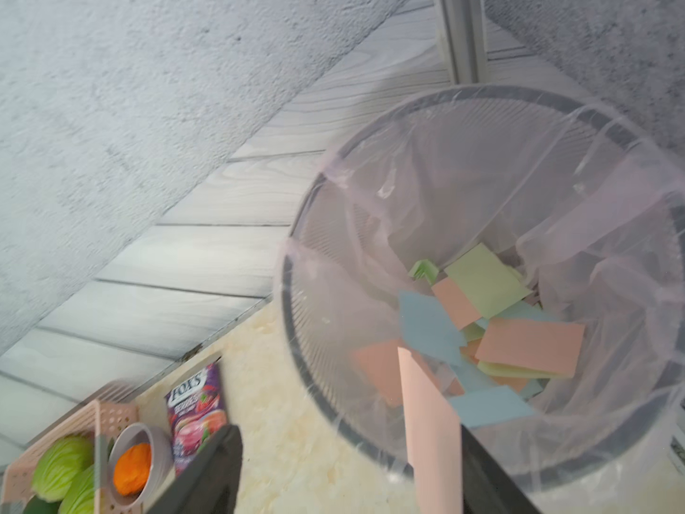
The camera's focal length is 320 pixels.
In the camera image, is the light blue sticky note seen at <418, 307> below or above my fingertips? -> The light blue sticky note seen at <418, 307> appears above the fingertips in the camera image.
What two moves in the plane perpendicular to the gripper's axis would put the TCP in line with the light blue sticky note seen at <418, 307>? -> The alignment correction needed for the light blue sticky note seen at <418, 307> in gripper coordinates is 0.077 metres right and 0.111 metres down.
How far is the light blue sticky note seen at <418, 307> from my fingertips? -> The light blue sticky note seen at <418, 307> sits 0.241 metres from the gripper's fingertips.
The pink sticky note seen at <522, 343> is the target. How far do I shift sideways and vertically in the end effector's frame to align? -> In gripper coordinates, pointing the fingers straight at the pink sticky note seen at <522, 343> calls for a shift of 0.158 metres right and 0.110 metres down.
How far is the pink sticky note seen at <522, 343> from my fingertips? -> The pink sticky note seen at <522, 343> sits 0.245 metres from the gripper's fingertips.
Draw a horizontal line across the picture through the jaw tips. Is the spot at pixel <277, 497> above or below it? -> In the picture, the spot at pixel <277, 497> is below the jaw tips.
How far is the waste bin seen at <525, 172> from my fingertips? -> The waste bin sits 0.222 metres from the gripper's fingertips.
